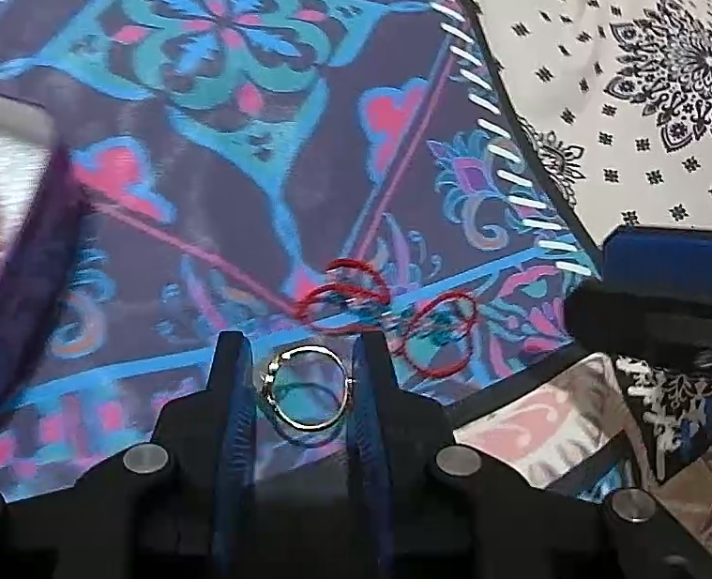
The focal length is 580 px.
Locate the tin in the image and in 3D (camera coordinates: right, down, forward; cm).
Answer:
[4,297], at (-7.2, 0.4, 10.4)

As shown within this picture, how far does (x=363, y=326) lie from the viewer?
16.0 centimetres

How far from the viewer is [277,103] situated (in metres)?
0.168

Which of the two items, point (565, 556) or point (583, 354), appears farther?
point (583, 354)

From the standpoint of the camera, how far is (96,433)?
12.1 centimetres

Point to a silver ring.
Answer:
[306, 388]

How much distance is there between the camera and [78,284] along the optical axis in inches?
5.31

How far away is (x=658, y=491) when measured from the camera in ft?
0.510

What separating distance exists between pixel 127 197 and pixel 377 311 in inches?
3.04

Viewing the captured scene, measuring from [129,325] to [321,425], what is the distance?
0.053 metres

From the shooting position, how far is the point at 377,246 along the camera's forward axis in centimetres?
17.2

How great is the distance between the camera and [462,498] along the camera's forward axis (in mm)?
77

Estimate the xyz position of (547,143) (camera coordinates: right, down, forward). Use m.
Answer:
(0.077, -0.056, 0.215)

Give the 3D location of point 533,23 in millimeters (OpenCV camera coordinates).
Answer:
(80, -112, 224)

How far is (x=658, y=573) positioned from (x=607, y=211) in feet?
0.551

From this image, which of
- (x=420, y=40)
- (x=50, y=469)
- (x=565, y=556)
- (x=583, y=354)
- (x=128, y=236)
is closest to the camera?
(x=565, y=556)

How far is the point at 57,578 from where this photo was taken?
0.056 metres

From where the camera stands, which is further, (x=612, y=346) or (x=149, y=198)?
(x=149, y=198)

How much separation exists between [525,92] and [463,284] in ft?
0.307
